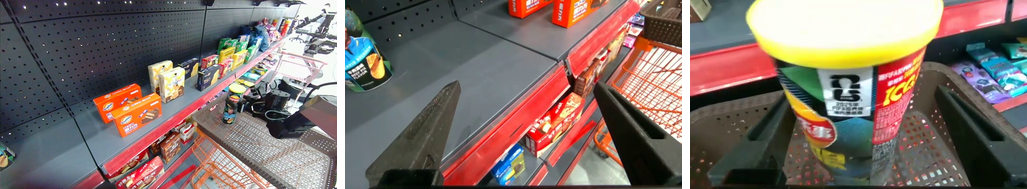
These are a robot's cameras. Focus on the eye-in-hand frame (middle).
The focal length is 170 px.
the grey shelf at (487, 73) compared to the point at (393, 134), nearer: The point at (393, 134)
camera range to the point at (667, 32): 18.0in
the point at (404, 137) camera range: 3.1in
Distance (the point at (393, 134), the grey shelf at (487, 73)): 5.3in
